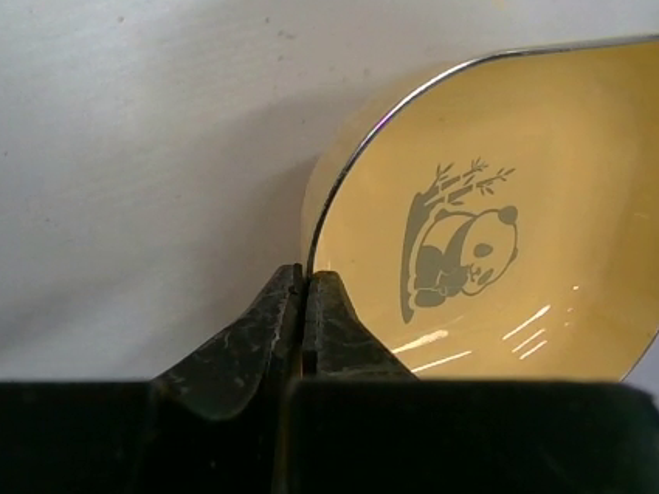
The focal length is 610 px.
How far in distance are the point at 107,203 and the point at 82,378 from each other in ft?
0.19

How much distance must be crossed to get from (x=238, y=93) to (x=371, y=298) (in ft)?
0.25

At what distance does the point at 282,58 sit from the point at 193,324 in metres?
0.09

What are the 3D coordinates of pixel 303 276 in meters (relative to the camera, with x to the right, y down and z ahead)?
(-0.006, 0.007, 0.139)

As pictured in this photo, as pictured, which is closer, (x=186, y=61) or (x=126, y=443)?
(x=126, y=443)

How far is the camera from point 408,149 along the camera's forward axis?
171 mm

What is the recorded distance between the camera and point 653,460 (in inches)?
1.28

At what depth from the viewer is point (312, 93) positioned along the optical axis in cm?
19.9

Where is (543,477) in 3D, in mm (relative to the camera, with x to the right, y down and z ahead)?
(11, 12, 32)

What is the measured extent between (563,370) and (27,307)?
0.18 meters

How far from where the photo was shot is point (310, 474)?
0.03m

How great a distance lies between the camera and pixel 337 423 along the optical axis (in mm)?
34

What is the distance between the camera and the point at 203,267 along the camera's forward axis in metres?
0.20

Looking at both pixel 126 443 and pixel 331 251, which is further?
pixel 331 251

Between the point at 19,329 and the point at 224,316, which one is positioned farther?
the point at 224,316

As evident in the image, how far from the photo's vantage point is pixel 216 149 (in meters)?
0.19

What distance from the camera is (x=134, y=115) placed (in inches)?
6.79

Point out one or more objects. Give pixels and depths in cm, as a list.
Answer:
- yellow dish (529,225): 20.8 cm
